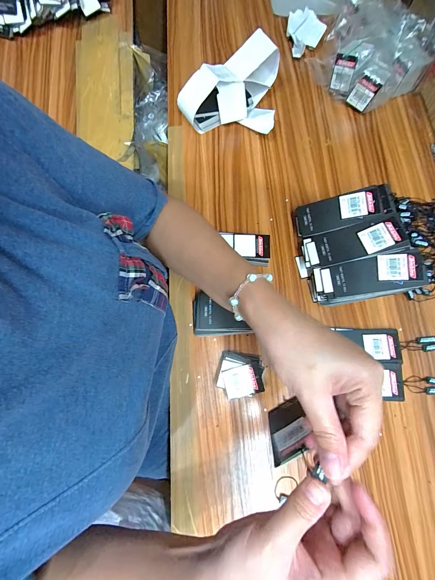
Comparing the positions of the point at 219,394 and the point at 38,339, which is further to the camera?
the point at 219,394

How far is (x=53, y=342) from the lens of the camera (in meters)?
0.17

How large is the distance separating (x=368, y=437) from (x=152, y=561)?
19.7 cm

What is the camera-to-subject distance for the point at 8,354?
148 mm

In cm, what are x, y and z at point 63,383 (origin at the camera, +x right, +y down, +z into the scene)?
(-9.9, 6.0, 17.1)

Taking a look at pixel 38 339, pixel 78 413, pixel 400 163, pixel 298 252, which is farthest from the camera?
pixel 400 163

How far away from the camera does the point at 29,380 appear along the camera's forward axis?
15.4 cm

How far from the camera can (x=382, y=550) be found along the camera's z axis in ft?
0.51

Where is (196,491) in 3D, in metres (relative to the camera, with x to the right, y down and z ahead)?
(-0.027, 0.253, 0.332)

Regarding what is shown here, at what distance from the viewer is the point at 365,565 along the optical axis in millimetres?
153

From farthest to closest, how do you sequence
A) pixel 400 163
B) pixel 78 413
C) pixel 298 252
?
1. pixel 400 163
2. pixel 298 252
3. pixel 78 413

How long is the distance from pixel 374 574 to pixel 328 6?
0.89 meters

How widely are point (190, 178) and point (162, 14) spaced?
98.9 centimetres

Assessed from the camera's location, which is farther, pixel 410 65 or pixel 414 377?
pixel 410 65

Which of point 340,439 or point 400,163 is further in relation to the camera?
point 400,163

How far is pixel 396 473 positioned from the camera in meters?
0.34

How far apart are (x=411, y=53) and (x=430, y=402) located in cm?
55.4

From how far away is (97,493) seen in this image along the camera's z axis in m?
0.19

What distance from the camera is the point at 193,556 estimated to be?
0.20 meters

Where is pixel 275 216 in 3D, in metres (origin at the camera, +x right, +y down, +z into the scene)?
(0.095, -0.121, 0.423)

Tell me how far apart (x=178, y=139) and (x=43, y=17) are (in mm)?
358

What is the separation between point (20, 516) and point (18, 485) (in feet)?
0.06

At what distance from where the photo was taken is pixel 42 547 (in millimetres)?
166
